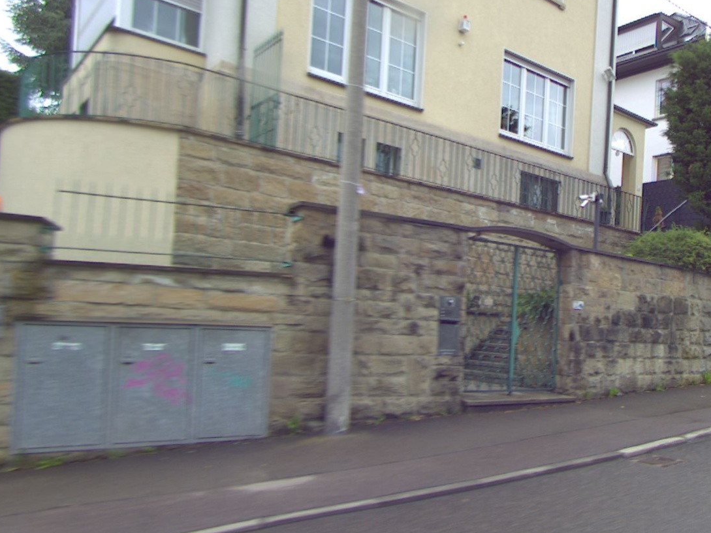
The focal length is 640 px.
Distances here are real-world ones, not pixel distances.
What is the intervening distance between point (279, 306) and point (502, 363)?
17.1 feet

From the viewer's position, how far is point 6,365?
667 cm

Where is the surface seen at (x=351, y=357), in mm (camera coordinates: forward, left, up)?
(7882, 34, -1062)

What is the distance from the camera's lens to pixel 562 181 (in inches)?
660

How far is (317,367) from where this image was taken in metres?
7.85

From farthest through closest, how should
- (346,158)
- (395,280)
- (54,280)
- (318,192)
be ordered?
(318,192)
(395,280)
(346,158)
(54,280)

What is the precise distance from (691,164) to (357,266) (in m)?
9.84

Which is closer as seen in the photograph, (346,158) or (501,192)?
(346,158)

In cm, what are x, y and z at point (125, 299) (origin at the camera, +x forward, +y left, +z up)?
(709, 232, -34)

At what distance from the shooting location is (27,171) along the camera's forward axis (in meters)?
10.3

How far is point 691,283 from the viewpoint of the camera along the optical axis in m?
11.8

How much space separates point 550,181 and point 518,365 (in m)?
6.31

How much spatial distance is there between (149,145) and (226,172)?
3.66 ft

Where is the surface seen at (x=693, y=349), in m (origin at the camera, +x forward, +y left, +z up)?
(11.82, -6.67, -1.56)

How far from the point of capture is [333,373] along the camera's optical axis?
25.1 feet

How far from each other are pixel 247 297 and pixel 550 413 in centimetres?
431

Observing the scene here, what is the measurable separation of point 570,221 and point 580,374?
5990mm

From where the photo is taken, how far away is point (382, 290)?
27.2 feet

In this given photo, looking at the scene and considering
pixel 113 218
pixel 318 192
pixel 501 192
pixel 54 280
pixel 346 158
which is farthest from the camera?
pixel 501 192

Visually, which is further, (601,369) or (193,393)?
(601,369)

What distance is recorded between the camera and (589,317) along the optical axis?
10.1 m

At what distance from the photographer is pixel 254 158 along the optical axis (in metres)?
10.8
